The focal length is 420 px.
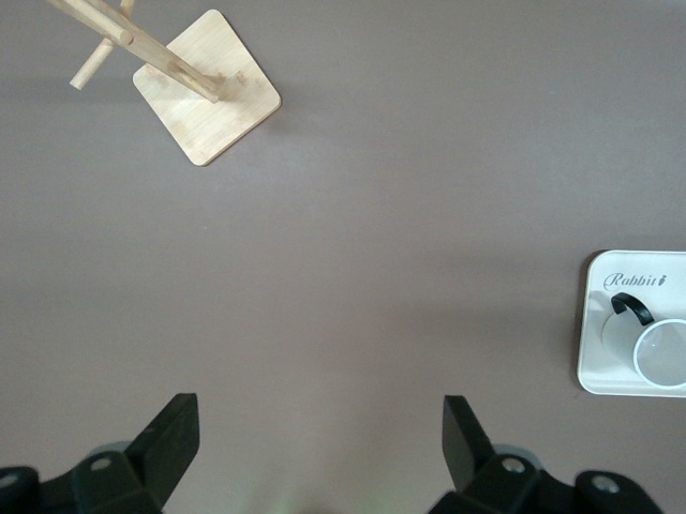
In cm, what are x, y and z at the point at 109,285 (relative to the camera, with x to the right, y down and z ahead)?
(-37.4, 3.8, 65.3)

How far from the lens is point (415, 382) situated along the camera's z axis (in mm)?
649

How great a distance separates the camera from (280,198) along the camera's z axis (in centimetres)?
61.9

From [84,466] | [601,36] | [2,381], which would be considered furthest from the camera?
[2,381]

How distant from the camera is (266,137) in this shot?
1.992ft

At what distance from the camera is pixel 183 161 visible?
619 millimetres

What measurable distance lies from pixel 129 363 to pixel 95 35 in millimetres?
500

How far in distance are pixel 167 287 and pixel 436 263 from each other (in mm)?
417

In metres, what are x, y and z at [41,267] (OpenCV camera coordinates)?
(-0.485, 0.009, 0.655)

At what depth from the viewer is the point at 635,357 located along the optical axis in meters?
0.533

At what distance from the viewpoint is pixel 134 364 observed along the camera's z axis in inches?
26.40

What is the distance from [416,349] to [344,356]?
0.112 meters

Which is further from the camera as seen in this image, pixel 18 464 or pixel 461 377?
pixel 18 464

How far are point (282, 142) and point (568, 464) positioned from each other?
670 millimetres

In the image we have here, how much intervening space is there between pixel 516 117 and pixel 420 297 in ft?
0.956

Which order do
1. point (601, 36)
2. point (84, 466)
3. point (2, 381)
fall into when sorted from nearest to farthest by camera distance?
1. point (84, 466)
2. point (601, 36)
3. point (2, 381)

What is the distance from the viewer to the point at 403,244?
619 millimetres

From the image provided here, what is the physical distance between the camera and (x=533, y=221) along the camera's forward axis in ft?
1.981

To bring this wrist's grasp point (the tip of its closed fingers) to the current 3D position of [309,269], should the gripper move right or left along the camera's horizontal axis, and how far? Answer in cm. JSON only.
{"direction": "left", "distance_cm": 4.6}

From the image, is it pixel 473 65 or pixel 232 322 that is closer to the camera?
pixel 473 65

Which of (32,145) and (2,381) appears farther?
(2,381)

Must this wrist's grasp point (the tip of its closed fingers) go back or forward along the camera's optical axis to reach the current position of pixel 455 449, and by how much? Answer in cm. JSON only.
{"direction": "back", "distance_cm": 3.2}

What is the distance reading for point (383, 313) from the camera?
0.636 m

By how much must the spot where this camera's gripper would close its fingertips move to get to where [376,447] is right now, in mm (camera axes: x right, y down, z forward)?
(59, 238, 504)

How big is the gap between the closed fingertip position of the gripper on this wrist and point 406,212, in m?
0.478

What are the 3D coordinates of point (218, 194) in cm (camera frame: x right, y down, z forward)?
(-19.3, -10.1, 62.3)

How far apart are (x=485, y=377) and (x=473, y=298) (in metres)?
0.128
